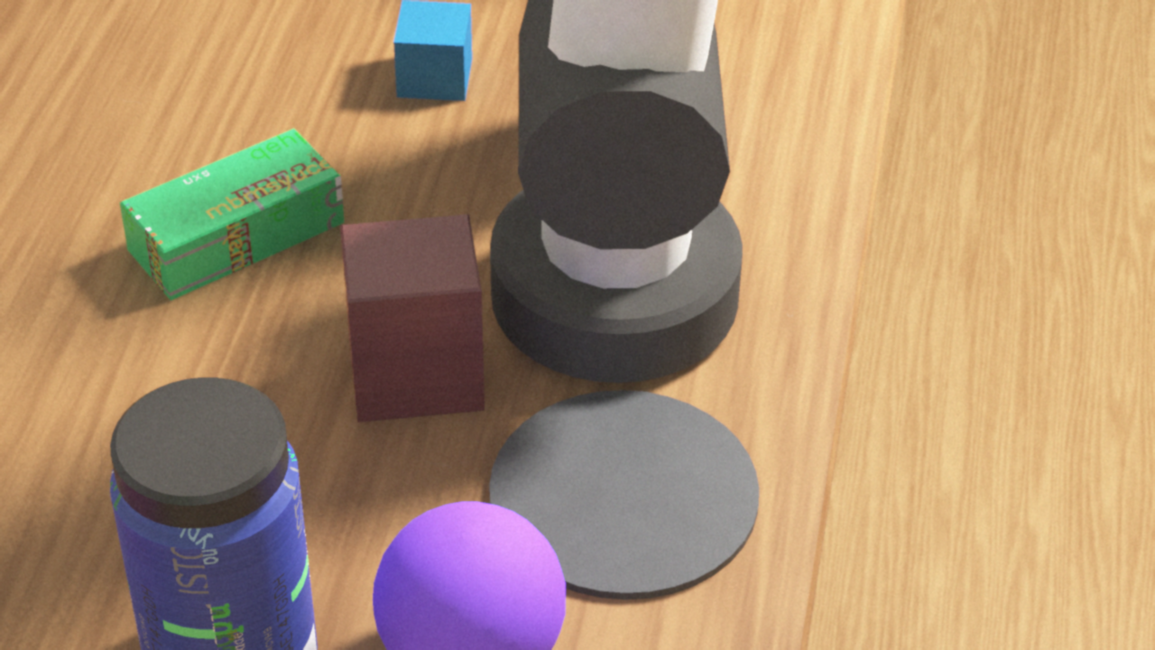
The depth of the block at 413,317 is 860mm.
The depth of the coaster at 630,491 is 867mm.
The depth of the jar at 211,520 is 718mm.
The depth of the ball at 469,583 is 760mm.
The depth of point 733,539 is 851mm.
The depth of point 928,598 is 1697mm.
Relative to the camera, point 698,82 sits at a depth of 840mm.
Comparing point 536,517 with point 509,160, the nearer to the camera is point 536,517.
